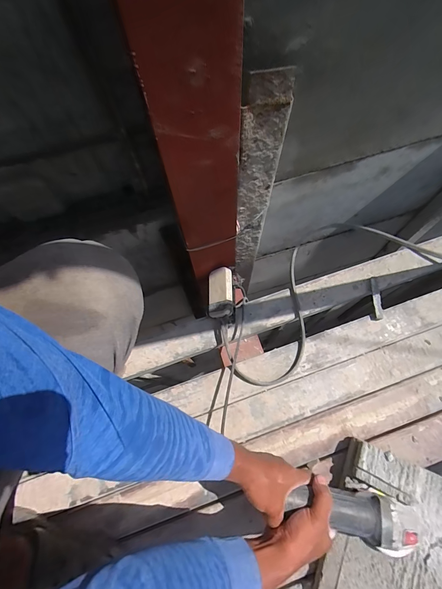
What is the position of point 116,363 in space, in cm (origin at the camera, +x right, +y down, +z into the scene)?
(-11.6, 7.7, 31.5)

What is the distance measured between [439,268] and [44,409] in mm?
847

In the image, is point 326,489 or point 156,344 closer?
point 326,489

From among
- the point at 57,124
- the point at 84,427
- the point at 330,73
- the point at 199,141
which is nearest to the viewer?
the point at 84,427

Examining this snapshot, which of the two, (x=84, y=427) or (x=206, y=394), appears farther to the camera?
(x=206, y=394)

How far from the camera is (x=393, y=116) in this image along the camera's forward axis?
544mm

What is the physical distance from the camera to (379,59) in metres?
0.423

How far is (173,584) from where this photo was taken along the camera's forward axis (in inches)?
12.24

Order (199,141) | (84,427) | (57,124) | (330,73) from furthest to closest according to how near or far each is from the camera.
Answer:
1. (57,124)
2. (330,73)
3. (199,141)
4. (84,427)

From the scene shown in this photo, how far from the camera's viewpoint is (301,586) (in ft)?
1.682

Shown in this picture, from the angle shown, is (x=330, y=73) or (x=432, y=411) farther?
(x=432, y=411)

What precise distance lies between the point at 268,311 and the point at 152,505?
0.467 m

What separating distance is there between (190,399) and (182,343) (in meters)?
0.125

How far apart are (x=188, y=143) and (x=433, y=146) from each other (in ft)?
2.150

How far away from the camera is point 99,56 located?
375 millimetres

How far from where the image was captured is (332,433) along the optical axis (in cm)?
58.6

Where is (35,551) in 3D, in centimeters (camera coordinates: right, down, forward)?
(-32.0, 44.4, 49.2)

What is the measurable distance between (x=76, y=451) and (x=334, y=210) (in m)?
0.807

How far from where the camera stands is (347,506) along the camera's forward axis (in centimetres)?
45.3

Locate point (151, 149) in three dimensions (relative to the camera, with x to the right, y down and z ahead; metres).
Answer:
(-0.121, -0.252, 0.496)

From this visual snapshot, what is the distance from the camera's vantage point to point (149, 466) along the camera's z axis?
0.311m

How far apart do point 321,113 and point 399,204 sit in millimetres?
571

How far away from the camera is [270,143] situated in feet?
1.473
